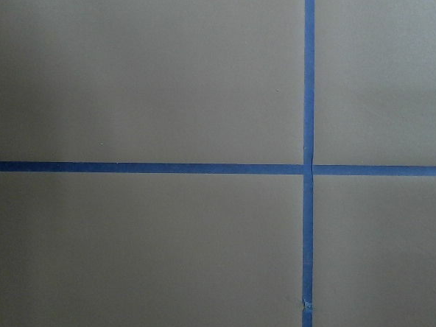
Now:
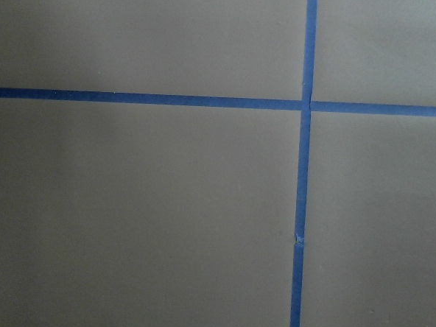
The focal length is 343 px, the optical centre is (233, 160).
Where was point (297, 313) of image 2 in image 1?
out of view
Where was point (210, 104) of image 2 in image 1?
[212, 171]
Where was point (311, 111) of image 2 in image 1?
[313, 175]
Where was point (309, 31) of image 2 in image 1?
[308, 97]
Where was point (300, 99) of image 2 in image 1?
[301, 163]
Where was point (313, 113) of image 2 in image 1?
[315, 176]
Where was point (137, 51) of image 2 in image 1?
[138, 122]
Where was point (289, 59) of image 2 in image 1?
[289, 124]
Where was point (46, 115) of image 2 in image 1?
[48, 188]
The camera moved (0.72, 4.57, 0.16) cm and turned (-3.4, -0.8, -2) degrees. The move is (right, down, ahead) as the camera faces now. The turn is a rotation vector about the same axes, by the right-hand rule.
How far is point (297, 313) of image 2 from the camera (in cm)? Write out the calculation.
Same point in image 1: out of view, so can't triangulate
Depth by eye ~ 35.0 cm
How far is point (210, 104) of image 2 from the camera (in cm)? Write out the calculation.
Same point in image 1: (212, 171)
Lens distortion: small
With the camera's turn undone = (212, 171) rotated by (3.4, 0.8, 2) degrees = (217, 150)
Shift in y = 150 - 104 = 46 px
Pixels from centre = 150 - 160 = -10 px
Depth = (focal length * move down - pixels from centre * move ahead) / shift = (343 * 4.57 - (-10) * 0.16) / 46 = (1567.51 - (-1.6)) / 46 = 1569.11 / 46 = 34.1 cm
